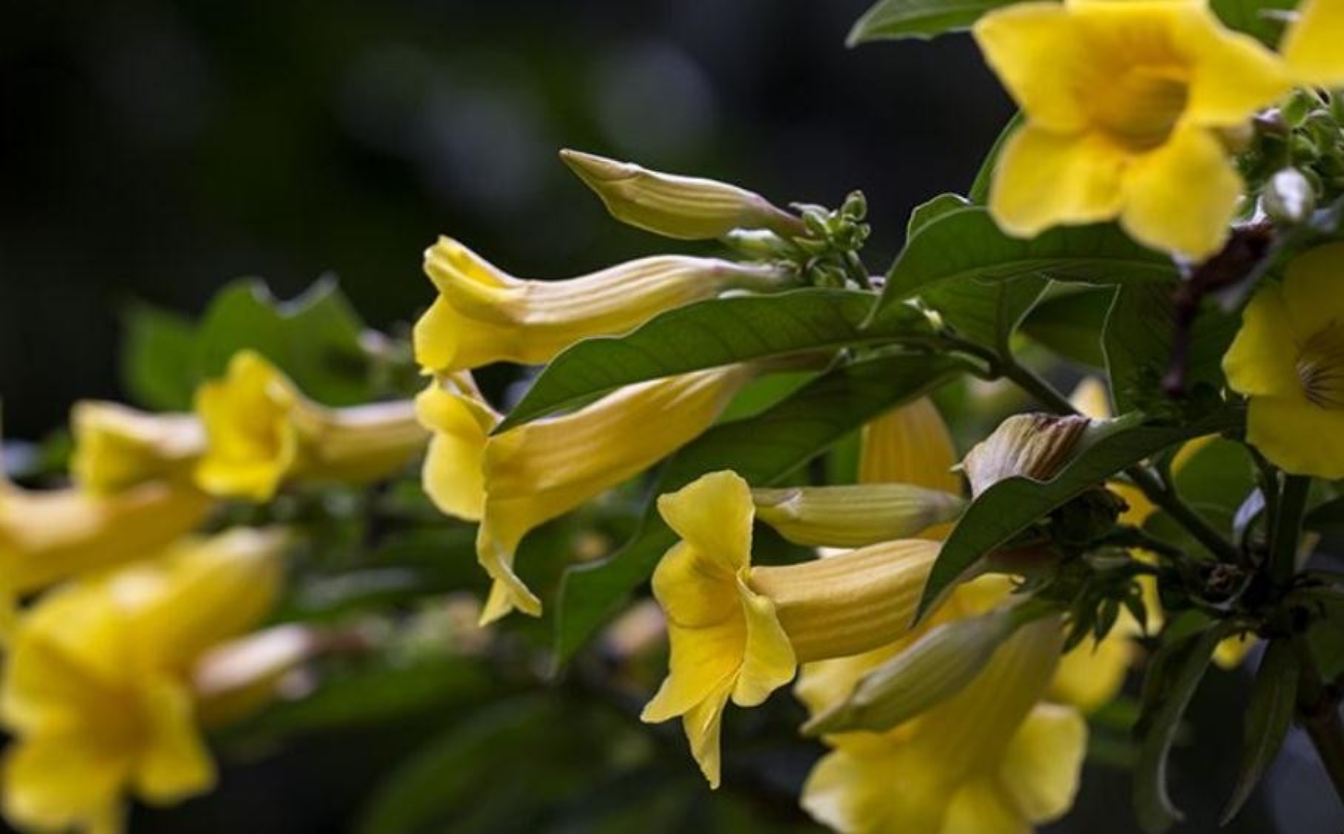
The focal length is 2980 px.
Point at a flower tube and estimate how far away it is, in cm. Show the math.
Pixel: (559, 306)
Edge pixels: (417, 324), (790, 274)
Size in pixels = √((790 − 417)² + (324 − 274)²) = 376 px
Physical size ≈ 6.6 cm
Depth = focal length × physical size ÷ size in pixels = 2980 × 6.6 ÷ 376 = 52.3 cm
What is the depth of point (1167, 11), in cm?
42.4
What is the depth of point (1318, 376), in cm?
46.4
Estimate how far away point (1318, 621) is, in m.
0.51
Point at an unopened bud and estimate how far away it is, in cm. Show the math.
Pixel: (676, 200)
Edge pixels: (561, 156), (800, 229)
Size in pixels = √((800 − 561)² + (229 − 156)²) = 250 px
Physical size ≈ 4.3 cm
Depth = focal length × physical size ÷ size in pixels = 2980 × 4.3 ÷ 250 = 51.3 cm
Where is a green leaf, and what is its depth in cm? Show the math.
Pixel: (711, 343)
Edge pixels: (496, 429), (915, 311)
Size in pixels = √((915 − 496)² + (429 − 311)²) = 435 px
Physical size ≈ 7.3 cm
Depth = focal length × physical size ÷ size in pixels = 2980 × 7.3 ÷ 435 = 50.0 cm
